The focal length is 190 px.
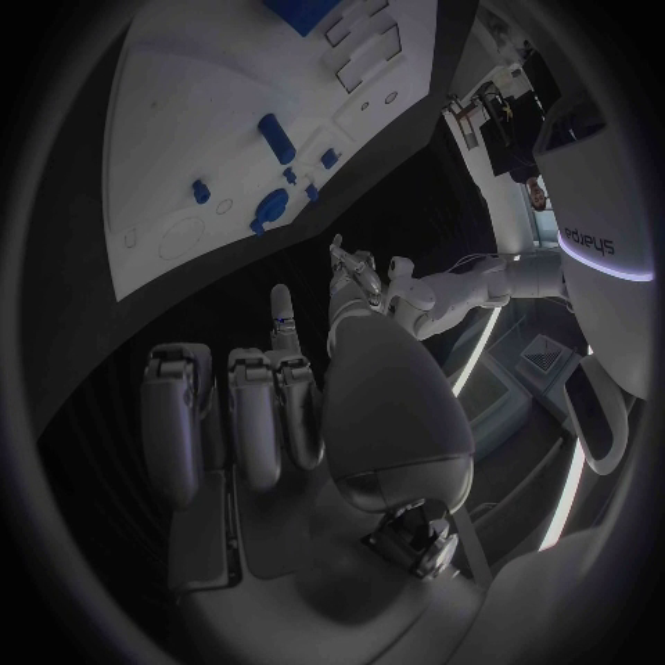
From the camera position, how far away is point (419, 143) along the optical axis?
466 millimetres

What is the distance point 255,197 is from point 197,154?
14.4cm

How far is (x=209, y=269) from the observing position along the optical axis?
30.8cm

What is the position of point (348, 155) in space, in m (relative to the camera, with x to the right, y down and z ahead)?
(0.039, -0.272, 0.296)

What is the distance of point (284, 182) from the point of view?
0.814 feet

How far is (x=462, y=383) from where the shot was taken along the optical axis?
144.4 cm

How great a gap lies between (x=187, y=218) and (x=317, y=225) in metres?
0.569

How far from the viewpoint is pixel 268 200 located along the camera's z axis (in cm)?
24.7

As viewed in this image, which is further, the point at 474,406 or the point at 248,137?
the point at 474,406

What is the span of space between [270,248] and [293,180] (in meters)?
0.294

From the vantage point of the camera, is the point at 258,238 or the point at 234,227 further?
the point at 258,238

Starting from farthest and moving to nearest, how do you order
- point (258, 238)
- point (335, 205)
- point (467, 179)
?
1. point (467, 179)
2. point (335, 205)
3. point (258, 238)

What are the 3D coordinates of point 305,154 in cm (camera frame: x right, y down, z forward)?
(-3.1, -19.3, 20.7)

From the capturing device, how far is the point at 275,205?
26.1 cm

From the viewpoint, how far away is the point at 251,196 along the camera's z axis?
217 mm

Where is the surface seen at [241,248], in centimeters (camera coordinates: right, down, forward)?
(-18.1, -14.0, 34.9)

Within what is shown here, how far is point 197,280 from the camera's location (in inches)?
11.81

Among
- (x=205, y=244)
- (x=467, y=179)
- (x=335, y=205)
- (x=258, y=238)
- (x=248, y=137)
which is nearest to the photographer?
(x=248, y=137)

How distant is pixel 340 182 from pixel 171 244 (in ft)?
1.309

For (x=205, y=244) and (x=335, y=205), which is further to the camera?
(x=335, y=205)

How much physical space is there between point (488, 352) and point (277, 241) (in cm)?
296.8

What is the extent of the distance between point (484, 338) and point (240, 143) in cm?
219.7

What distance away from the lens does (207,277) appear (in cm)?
32.5
